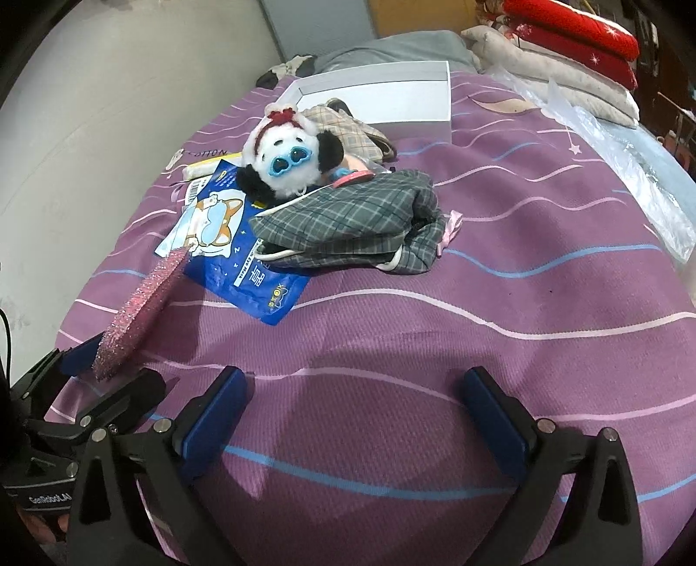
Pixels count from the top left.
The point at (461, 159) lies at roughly 185 millimeters from the camera.
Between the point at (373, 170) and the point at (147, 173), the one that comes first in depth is the point at (373, 170).
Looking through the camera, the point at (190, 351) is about 133 millimeters away.
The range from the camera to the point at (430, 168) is 200 millimeters.
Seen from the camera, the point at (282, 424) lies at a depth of 89 millimeters.
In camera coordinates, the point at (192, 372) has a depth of 122 millimeters.
